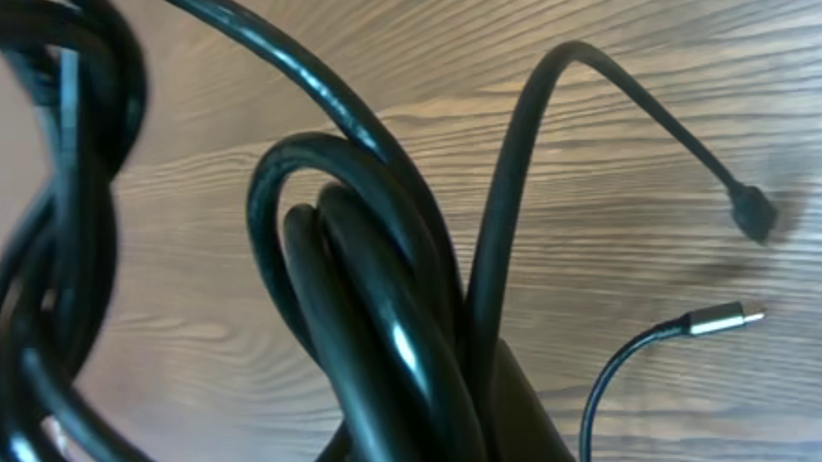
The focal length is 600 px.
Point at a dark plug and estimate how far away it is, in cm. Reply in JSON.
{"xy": [754, 212], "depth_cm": 25.6}
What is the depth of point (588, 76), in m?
0.313
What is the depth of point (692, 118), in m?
0.276
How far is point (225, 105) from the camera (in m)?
0.560
